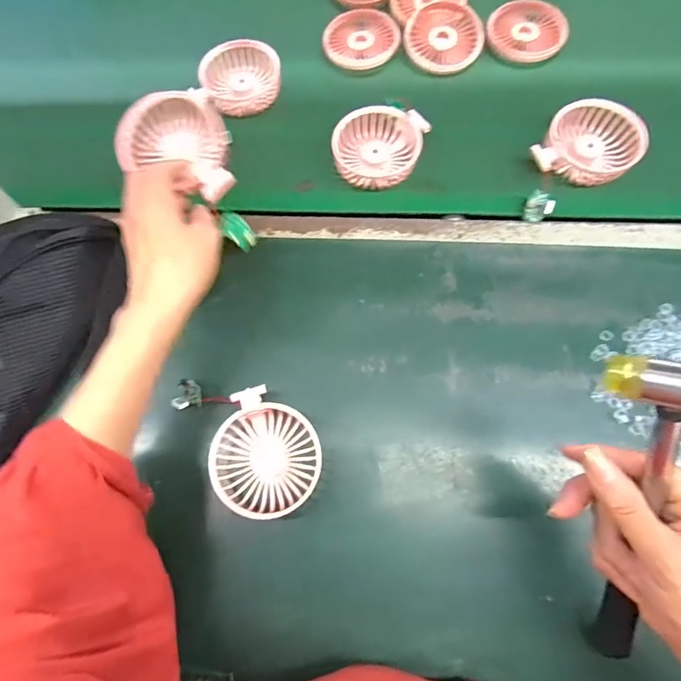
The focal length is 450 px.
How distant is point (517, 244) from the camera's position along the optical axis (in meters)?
0.45

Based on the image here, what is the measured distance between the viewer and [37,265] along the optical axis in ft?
1.23

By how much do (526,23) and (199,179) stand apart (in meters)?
0.44

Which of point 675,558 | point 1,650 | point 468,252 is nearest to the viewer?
point 1,650

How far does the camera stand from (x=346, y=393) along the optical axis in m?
0.41

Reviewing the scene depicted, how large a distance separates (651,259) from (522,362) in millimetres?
172

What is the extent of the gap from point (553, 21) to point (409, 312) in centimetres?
41.5

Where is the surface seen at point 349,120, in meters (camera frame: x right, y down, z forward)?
(0.008, -0.237, 0.483)

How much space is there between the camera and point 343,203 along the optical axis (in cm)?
48.5

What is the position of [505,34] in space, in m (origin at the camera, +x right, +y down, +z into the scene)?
(0.192, -0.361, 0.543)

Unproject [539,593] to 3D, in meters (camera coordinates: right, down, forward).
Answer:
(0.161, 0.206, 0.378)

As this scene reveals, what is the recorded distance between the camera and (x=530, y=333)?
16.89 inches

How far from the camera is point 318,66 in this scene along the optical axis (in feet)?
1.80

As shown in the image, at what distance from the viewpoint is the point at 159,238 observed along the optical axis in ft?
1.02

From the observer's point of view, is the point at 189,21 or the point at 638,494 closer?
the point at 638,494

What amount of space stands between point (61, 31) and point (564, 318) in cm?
73.1

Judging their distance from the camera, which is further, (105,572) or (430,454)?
(430,454)

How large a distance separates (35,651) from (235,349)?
25.8cm

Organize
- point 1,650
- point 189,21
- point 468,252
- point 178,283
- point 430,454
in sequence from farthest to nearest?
point 189,21
point 468,252
point 430,454
point 178,283
point 1,650

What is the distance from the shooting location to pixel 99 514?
26.3cm

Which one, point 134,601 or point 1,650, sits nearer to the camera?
point 1,650

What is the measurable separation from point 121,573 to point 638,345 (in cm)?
45.2

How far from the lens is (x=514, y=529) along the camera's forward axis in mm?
391
